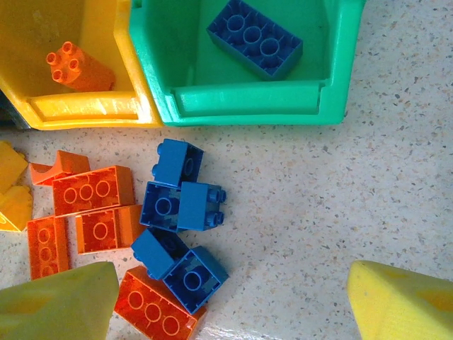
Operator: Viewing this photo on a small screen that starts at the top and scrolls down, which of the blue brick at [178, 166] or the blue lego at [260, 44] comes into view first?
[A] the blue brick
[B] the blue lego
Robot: B
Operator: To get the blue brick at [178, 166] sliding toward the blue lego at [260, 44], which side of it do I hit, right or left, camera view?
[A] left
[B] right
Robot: A
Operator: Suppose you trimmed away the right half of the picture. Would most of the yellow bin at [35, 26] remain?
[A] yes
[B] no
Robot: A
